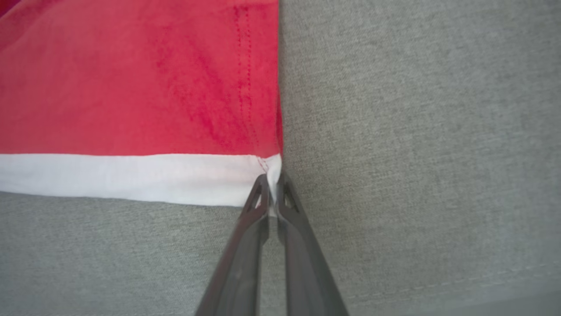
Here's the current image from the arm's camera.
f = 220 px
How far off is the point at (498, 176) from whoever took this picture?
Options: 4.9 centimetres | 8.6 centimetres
8.6 centimetres
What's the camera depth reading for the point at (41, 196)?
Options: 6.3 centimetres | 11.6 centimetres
11.6 centimetres
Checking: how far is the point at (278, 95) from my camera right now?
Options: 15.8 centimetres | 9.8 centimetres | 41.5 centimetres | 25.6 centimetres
9.8 centimetres
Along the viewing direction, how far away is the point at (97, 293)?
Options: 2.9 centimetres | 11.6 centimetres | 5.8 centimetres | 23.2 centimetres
11.6 centimetres
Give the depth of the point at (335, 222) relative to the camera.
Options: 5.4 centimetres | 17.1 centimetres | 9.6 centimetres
9.6 centimetres
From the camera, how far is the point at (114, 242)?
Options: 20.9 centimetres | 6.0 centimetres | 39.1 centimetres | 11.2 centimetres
11.2 centimetres
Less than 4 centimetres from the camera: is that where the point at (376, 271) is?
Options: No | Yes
No
